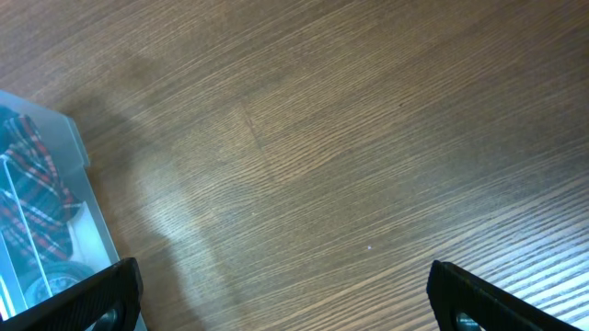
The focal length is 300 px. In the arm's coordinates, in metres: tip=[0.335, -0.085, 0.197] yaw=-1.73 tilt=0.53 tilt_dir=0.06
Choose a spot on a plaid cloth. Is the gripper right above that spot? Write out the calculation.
Plaid cloth: pixel (50, 205)
Where the gripper would land: (317, 217)
Offset right in the image ≈ -0.249 m
Offset up in the image ≈ 0.010 m
Image right, in the arm's axes = (cos(yaw), sin(yaw)) = (cos(-1.73), sin(-1.73)) = (-0.159, -0.987)
Image up, in the arm's axes = (-sin(yaw), cos(yaw)) = (0.987, -0.159)
Move = offset right × image right + offset up × image up = -0.249 × (-0.159, -0.987) + 0.010 × (0.987, -0.159) = (0.049, 0.244) m
New position = tip + move = (0.335, -0.085) + (0.049, 0.244) = (0.384, 0.159) m
Length of the move = √(0.049² + 0.244²) = 0.249 m
Lined up (within 0.02 m)? 0.249 ≥ 0.02, so no
